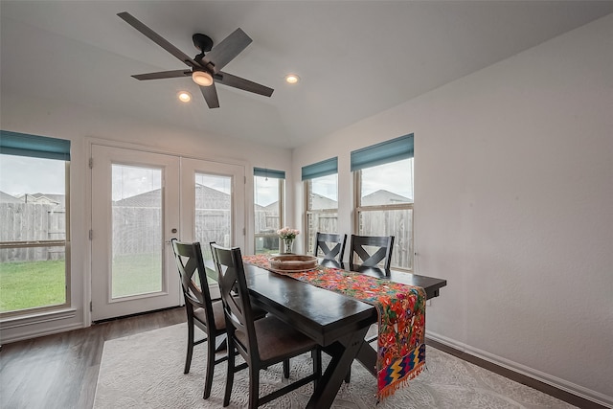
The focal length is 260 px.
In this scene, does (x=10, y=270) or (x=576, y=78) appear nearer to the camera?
(x=576, y=78)

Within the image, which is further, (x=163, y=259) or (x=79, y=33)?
(x=163, y=259)

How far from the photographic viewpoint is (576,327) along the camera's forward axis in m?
1.70

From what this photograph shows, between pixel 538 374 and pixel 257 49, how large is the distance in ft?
10.8

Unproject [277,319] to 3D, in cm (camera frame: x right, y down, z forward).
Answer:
(-19, 74, 169)

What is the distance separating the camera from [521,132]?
1.96m

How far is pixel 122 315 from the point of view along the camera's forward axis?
2.96 m

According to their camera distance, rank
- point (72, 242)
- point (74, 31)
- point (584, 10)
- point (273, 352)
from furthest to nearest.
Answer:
point (72, 242)
point (74, 31)
point (584, 10)
point (273, 352)

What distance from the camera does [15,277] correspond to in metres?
2.51

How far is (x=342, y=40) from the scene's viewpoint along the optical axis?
2215 millimetres

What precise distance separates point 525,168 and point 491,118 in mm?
479

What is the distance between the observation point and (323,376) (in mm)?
1335

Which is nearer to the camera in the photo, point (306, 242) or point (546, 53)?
point (546, 53)

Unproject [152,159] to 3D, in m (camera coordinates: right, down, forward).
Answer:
(-1.85, -0.54, 3.18)

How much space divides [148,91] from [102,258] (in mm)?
1885

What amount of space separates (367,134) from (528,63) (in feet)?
5.04

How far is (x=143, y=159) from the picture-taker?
10.2 ft

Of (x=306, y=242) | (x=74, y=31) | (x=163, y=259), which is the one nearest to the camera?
(x=74, y=31)

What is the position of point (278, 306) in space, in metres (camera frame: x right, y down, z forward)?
(-0.14, 0.49, 1.28)

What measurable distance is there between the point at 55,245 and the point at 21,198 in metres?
0.53

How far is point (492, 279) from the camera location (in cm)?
208

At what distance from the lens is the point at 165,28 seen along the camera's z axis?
2066 mm

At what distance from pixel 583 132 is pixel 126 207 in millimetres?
4109
